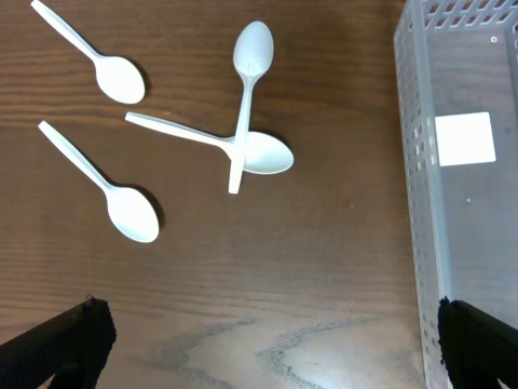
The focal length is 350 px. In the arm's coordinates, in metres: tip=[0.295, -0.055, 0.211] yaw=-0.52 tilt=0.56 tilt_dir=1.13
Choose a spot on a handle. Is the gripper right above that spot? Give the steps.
Handle: pixel (66, 147)
Where the gripper would land: (282, 258)
Error right in the picture ≈ -0.209 m
Error up in the picture ≈ 0.103 m
Picture right, in the arm's axes = (cos(yaw), sin(yaw)) = (cos(-0.52), sin(-0.52)) = (0.868, -0.497)
Picture up, in the arm's axes = (-sin(yaw), cos(yaw)) = (0.497, 0.868)
Move = error right × picture right + error up × picture up = -0.209 × (0.868, -0.497) + 0.103 × (0.497, 0.868) = (-0.130, 0.193) m
New position = tip + move = (0.295, -0.055) + (-0.130, 0.193) = (0.165, 0.138) m
Distance to move = √((-0.130)² + 0.193²) = 0.233 m
Lined up (within 0.02 m)? 0.233 ≥ 0.02, so no
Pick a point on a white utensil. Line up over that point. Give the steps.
White utensil: pixel (131, 210)
Where the gripper would land: (282, 258)
Error right in the picture ≈ -0.137 m
Error up in the picture ≈ 0.042 m
Picture right, in the arm's axes = (cos(yaw), sin(yaw)) = (cos(-0.52), sin(-0.52)) = (0.868, -0.497)
Picture up, in the arm's axes = (-sin(yaw), cos(yaw)) = (0.497, 0.868)
Move = error right × picture right + error up × picture up = -0.137 × (0.868, -0.497) + 0.042 × (0.497, 0.868) = (-0.098, 0.105) m
New position = tip + move = (0.295, -0.055) + (-0.098, 0.105) = (0.197, 0.050) m
Distance to move = √((-0.098)² + 0.105²) = 0.144 m
Lined up before the move (within 0.02 m)? 0.144 ≥ 0.02, so no
